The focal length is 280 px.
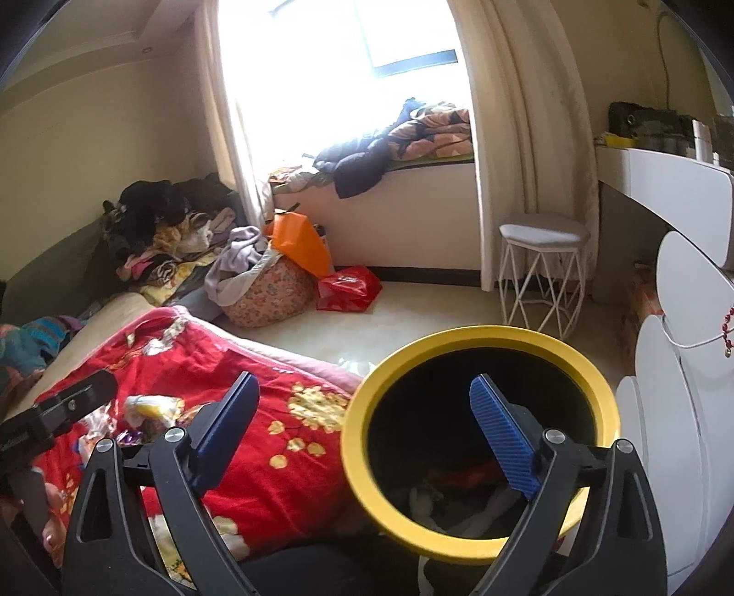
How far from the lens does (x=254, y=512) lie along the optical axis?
7.38 inches

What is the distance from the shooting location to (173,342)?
507mm

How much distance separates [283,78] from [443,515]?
273.1cm

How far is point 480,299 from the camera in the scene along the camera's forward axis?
4.215 feet

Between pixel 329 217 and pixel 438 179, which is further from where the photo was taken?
pixel 329 217

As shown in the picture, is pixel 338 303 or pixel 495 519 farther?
pixel 338 303

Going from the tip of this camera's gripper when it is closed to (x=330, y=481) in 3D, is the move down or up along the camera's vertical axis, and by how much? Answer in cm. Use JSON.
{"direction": "down", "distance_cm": 13.6}

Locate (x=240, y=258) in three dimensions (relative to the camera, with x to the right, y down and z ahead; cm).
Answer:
(-66.5, -22.6, 138.1)

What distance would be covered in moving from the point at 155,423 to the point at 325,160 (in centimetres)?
158.6

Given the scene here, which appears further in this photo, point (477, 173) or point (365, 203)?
point (365, 203)

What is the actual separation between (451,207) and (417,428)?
1.146 meters

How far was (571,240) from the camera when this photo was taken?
2.246ft

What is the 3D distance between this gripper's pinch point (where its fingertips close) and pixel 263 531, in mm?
199

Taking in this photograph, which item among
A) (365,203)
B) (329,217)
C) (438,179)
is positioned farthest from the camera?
(329,217)

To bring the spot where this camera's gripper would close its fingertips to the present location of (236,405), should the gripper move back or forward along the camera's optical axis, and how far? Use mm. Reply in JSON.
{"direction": "back", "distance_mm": 36}

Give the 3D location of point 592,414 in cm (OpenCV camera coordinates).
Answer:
(21.7, 10.8, 18.7)

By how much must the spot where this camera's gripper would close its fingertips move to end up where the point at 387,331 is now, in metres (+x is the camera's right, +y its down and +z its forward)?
(0.096, 0.099, 1.126)

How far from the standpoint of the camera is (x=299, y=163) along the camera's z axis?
5.899ft

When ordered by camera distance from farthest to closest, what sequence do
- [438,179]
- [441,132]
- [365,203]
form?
[365,203]
[438,179]
[441,132]

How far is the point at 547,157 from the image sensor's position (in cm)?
82.3

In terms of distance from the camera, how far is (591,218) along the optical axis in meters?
0.836

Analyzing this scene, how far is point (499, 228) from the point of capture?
901 mm

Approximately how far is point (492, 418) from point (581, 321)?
120.9 cm

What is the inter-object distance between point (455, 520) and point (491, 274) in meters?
0.946

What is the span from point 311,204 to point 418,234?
2.272 ft

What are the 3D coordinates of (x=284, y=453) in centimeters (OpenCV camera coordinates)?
(-8.1, 15.2, 24.4)

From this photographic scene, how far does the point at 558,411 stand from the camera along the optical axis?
0.249 m
